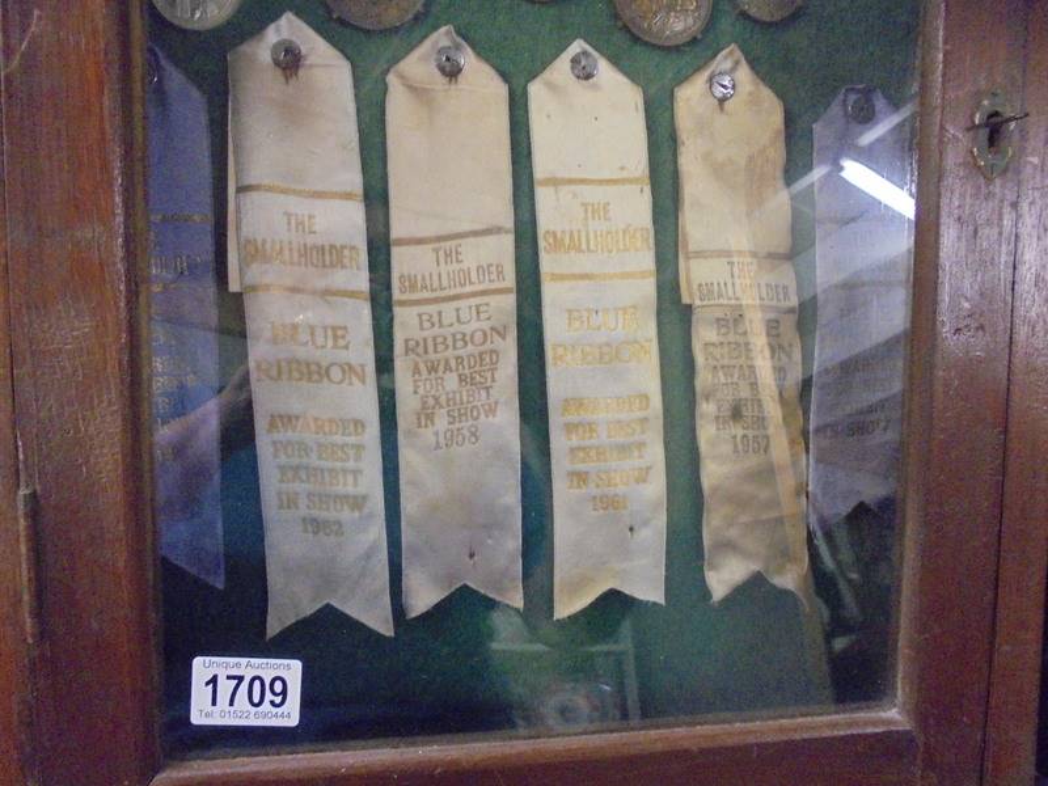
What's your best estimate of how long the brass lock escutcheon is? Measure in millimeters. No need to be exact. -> Approximately 32 millimeters
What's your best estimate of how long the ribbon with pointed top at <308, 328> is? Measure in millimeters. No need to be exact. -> Approximately 218 millimeters
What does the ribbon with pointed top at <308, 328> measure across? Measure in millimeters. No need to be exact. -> Approximately 44 millimeters
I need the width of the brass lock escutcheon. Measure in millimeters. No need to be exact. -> Approximately 16 millimeters
